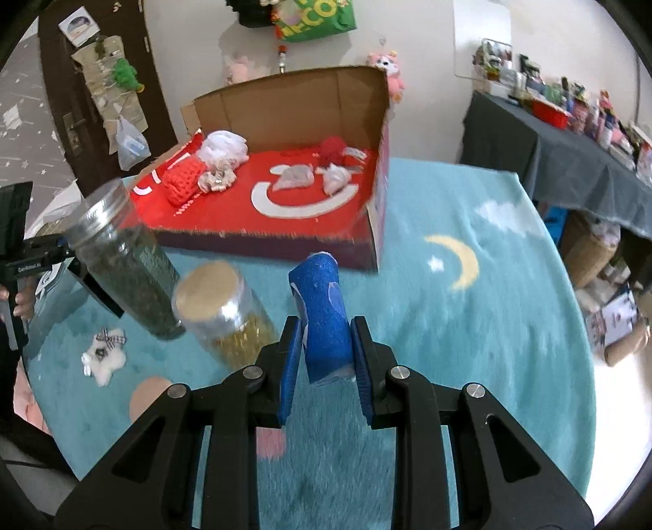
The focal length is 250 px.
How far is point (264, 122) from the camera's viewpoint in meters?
0.375

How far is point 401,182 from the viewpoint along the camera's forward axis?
0.983 ft

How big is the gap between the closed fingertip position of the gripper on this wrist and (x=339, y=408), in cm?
5.3

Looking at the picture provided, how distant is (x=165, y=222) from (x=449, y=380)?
36.5cm

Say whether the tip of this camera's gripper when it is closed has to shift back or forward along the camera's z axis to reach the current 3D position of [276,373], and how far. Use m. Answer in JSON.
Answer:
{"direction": "back", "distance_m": 0.052}

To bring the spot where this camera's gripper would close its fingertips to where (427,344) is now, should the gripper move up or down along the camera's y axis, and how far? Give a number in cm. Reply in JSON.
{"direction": "down", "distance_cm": 2.0}

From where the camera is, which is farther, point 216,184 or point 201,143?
point 201,143

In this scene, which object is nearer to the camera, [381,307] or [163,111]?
[381,307]

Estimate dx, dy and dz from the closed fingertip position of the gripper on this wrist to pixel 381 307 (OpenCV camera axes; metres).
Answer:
(0.041, -0.002, 0.051)

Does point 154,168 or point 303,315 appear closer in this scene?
point 303,315

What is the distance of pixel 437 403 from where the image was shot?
6.4cm

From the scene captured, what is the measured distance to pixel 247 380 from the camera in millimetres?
72

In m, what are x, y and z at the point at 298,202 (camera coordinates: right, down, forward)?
(-0.029, -0.066, 0.281)

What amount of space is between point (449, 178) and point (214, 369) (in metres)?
0.345

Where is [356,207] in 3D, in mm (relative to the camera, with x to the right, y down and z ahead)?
(35, -56, 262)

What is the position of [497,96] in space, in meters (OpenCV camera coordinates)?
(0.743, -0.703, 0.709)

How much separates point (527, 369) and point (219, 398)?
0.188 m

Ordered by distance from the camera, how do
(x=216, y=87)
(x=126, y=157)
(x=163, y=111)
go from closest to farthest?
(x=126, y=157) → (x=216, y=87) → (x=163, y=111)

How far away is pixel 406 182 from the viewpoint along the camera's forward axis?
0.300 metres

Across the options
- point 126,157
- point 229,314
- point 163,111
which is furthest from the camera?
point 163,111

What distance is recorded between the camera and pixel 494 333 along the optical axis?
0.484 feet

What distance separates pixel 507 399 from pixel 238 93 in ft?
1.674

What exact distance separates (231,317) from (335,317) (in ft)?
0.154

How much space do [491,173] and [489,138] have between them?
0.603m

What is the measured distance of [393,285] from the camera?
0.192 m

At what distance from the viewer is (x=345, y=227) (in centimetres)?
24.1

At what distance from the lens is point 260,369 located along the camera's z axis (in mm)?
77
